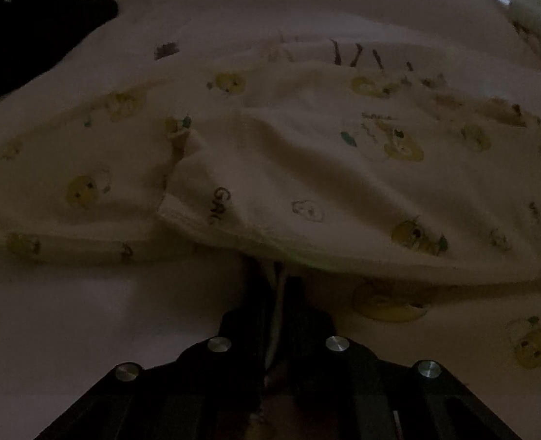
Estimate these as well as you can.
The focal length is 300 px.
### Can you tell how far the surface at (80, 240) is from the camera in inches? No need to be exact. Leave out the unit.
4

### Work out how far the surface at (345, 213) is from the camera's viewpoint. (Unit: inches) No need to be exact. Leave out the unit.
5

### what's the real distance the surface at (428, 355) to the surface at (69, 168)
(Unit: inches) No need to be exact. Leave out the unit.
8

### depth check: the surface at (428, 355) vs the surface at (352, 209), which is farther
surface at (352, 209)

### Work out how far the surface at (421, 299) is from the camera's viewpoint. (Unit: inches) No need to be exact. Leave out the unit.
4

